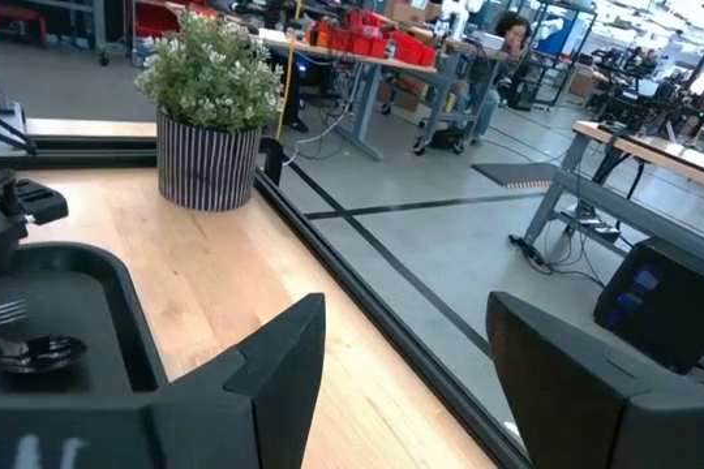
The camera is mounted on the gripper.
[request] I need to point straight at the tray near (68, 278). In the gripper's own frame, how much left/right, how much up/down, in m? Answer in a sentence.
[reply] The in-plane displacement from the gripper axis to the tray near (68, 278) amounts to 0.300 meters to the left and 0.123 meters down.
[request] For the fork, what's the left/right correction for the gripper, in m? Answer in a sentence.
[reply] The left/right displacement of the fork relative to the tool tip is 0.317 meters to the left.
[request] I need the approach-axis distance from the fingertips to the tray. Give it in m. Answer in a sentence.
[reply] Moving straight along its axis, the tool tip reaches the level of the tray after 0.269 meters.
